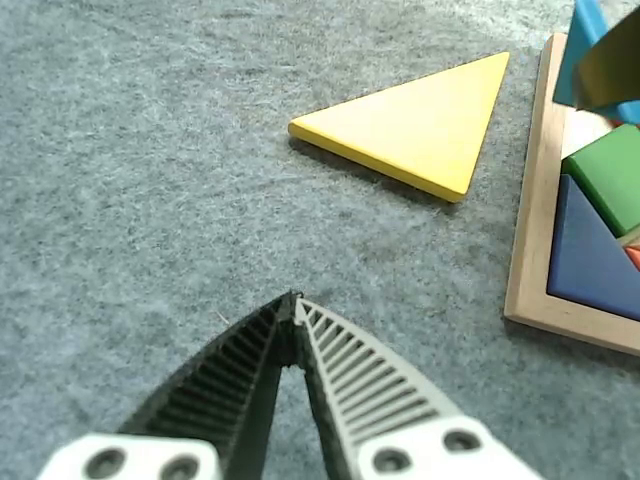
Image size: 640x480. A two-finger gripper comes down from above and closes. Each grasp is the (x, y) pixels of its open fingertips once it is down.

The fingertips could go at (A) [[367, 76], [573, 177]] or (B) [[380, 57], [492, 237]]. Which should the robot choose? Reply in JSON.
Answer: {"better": "B", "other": "slips"}

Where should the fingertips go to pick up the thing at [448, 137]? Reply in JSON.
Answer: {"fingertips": [[386, 69], [470, 230]]}

